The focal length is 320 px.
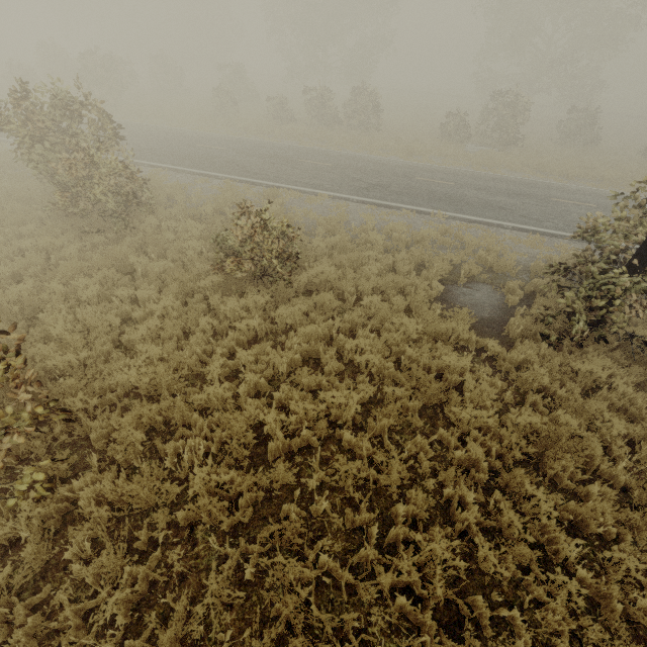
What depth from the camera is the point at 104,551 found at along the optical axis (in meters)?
3.34

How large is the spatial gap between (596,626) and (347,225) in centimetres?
953

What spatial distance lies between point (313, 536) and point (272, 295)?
5366 millimetres

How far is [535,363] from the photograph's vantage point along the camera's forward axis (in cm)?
616

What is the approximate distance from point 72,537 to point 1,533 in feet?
2.25

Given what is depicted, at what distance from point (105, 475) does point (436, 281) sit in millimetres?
7650

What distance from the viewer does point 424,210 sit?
488 inches

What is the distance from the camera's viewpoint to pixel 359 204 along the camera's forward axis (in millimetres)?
12727

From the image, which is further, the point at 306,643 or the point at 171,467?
the point at 171,467

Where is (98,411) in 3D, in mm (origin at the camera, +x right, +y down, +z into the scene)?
(-3474, 1366, 4996)

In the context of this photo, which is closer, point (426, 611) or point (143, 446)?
point (426, 611)

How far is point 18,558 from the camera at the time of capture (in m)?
3.61

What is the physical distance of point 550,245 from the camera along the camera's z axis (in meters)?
11.1

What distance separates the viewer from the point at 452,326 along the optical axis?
684cm

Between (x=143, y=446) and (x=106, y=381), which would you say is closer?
(x=143, y=446)

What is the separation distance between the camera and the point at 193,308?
6711mm

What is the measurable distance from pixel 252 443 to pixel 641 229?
7519mm

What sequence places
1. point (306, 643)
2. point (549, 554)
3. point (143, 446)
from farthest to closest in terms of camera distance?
point (143, 446) → point (549, 554) → point (306, 643)

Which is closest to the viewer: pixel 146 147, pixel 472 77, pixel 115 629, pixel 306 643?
pixel 306 643

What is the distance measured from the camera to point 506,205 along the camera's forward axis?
13.1m
